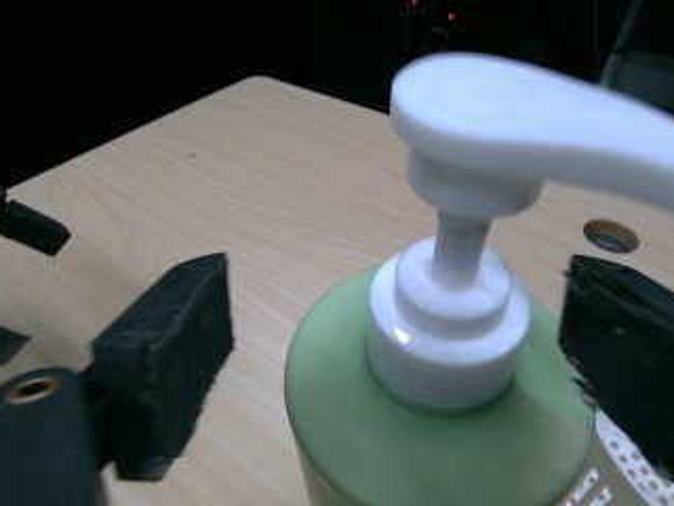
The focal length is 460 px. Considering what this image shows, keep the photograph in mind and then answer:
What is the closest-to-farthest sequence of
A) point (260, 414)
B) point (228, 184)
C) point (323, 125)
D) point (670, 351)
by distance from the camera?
point (670, 351) → point (260, 414) → point (228, 184) → point (323, 125)

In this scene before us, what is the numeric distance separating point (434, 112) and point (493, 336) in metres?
0.05

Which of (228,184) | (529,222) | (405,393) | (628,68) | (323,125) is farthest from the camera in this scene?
(628,68)

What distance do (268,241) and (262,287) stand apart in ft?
0.19

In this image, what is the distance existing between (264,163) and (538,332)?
44.7 centimetres

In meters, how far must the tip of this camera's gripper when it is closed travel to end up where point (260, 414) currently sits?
0.22

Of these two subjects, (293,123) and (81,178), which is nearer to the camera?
(81,178)

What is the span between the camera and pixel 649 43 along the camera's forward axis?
1452mm

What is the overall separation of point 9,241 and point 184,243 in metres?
0.17

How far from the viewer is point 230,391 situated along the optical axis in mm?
315

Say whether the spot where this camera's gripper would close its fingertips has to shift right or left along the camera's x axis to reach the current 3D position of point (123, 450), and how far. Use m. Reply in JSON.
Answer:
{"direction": "left", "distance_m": 0.044}

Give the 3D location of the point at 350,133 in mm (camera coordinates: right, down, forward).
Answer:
(18, -149, 572)

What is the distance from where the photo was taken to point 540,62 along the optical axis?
1.97 metres

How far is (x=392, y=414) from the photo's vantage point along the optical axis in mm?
105

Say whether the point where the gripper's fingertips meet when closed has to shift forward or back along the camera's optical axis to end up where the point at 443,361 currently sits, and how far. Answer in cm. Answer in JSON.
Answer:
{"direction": "back", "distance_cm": 1.9}

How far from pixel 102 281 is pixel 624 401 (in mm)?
408

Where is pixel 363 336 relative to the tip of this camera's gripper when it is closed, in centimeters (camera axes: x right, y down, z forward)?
(-0.6, 1.6, 0.9)

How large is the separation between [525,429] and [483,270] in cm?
3.8

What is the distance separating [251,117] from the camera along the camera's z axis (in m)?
0.61

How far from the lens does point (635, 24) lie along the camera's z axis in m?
1.37

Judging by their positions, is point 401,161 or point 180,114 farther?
point 180,114

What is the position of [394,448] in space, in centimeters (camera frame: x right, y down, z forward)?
(1.3, 4.3, 10.0)

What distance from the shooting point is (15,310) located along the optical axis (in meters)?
0.38

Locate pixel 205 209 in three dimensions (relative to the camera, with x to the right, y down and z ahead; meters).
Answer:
(-0.132, -0.044, 0.468)

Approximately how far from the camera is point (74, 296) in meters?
0.39

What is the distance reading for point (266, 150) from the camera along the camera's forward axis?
550mm
